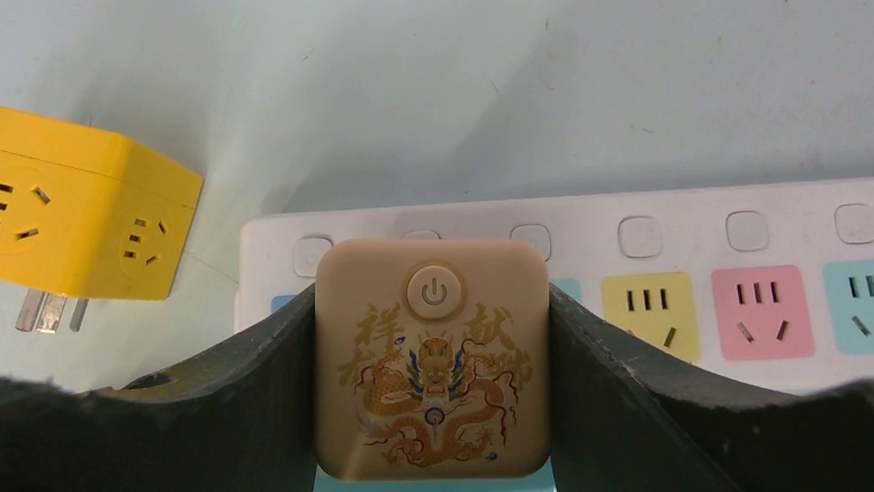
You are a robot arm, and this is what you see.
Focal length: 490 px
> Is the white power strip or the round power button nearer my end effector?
The round power button.
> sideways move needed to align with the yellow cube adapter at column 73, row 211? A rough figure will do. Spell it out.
Twelve centimetres to the left.
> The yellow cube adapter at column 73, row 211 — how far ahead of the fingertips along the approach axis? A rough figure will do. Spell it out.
Three centimetres.
